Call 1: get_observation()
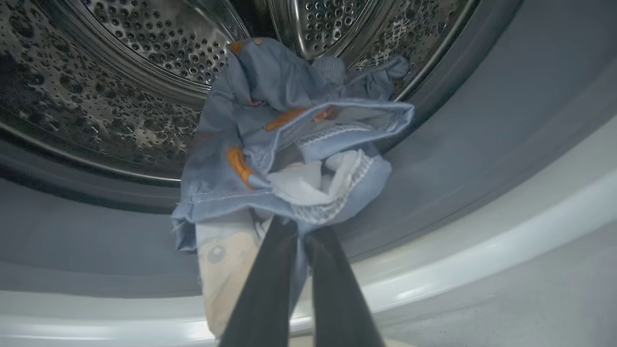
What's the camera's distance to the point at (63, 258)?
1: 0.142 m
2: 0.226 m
1

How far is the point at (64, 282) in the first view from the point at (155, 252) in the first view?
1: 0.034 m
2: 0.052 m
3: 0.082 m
2

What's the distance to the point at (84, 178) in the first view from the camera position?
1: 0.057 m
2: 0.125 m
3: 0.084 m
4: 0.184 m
4

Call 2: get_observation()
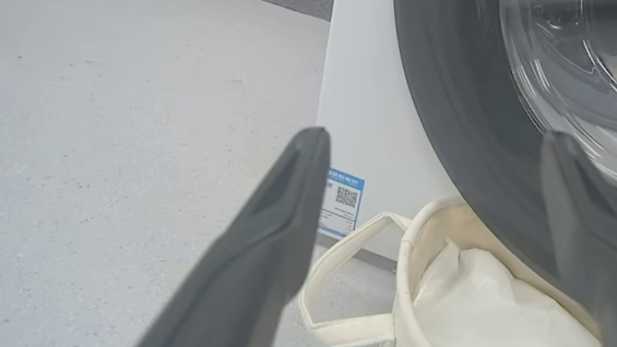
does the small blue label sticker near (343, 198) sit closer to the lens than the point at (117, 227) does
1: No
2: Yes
2

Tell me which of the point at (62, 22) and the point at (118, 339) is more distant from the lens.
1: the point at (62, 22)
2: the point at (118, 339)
1

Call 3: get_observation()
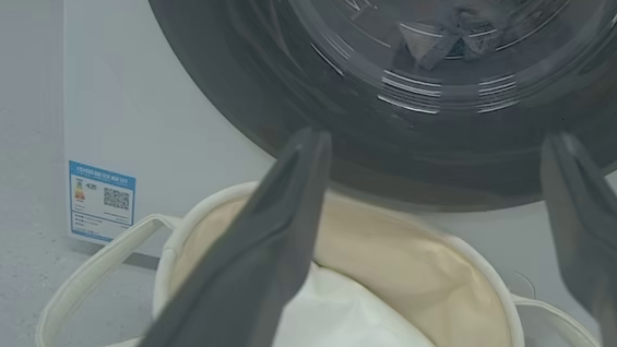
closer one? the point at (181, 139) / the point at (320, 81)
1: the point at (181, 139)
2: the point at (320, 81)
2

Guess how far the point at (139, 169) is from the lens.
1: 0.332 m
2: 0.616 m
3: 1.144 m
2

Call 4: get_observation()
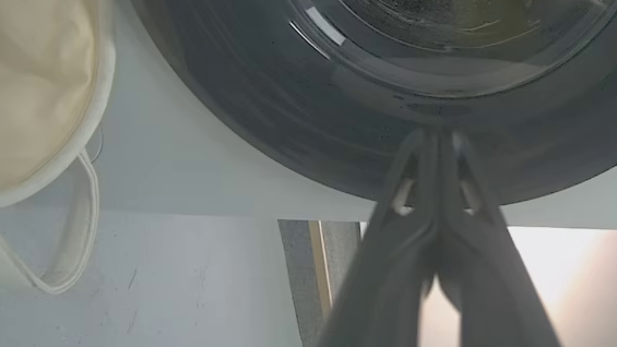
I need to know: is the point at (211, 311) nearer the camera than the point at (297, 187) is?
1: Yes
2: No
2

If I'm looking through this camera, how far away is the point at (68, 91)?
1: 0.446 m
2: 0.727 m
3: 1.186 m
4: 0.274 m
1

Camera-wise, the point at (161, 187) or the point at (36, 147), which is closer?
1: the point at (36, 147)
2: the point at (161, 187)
1

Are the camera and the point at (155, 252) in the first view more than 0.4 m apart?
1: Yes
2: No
2

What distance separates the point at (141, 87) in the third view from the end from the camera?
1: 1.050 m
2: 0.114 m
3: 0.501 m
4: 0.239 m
1

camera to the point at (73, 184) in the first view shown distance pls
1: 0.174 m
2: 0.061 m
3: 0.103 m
1

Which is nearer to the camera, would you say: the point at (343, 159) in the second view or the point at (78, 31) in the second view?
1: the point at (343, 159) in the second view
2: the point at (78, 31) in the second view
1

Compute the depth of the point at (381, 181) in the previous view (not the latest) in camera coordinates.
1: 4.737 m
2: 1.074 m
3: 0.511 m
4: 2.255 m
3

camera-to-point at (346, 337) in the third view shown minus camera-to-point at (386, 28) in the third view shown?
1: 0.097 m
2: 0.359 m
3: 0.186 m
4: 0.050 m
1

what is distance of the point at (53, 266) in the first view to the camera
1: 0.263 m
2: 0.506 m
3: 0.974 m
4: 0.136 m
4

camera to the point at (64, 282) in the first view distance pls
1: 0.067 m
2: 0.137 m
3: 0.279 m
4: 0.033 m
2

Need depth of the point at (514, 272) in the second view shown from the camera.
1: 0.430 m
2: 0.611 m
2

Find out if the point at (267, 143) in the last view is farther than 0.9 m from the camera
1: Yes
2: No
2

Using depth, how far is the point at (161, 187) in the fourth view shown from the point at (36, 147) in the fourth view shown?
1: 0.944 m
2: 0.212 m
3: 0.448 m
2

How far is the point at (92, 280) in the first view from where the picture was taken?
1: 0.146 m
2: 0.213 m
1

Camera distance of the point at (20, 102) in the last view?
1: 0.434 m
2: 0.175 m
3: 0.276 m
1

